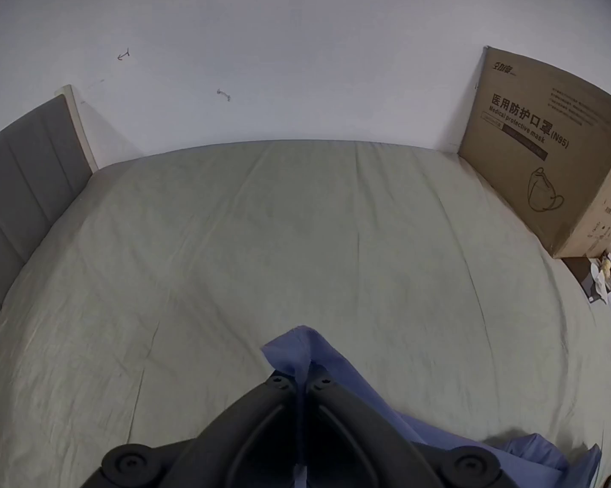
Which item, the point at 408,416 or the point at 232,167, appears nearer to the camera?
the point at 408,416

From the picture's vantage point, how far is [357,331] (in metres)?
0.300

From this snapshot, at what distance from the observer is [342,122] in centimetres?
78.2

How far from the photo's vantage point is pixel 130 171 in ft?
2.127

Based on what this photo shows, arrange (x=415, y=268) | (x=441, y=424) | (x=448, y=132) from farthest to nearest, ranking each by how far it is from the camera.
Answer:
(x=448, y=132) > (x=415, y=268) > (x=441, y=424)

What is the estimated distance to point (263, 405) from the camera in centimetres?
7.0

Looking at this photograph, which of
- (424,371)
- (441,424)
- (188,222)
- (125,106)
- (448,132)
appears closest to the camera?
(441,424)

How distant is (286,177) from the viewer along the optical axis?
57.8 cm

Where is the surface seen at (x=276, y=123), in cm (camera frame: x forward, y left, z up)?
(76.5, 9.9, 41.4)

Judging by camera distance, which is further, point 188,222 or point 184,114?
point 184,114

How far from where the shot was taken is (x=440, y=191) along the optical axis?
1.912 ft

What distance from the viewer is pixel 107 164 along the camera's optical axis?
72.9 cm

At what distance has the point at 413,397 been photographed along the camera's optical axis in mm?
233

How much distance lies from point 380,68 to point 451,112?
34.0 cm

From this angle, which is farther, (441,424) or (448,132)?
(448,132)

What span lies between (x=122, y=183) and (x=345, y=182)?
656mm

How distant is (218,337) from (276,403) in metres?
0.243

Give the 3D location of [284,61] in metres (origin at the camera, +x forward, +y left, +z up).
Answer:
(0.617, 0.062, 0.571)

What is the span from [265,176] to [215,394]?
0.486m

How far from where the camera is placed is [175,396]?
22.2 cm

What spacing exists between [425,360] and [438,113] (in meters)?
0.893

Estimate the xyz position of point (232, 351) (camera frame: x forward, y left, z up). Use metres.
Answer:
(0.271, 0.091, -0.132)

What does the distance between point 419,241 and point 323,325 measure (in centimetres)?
25.9
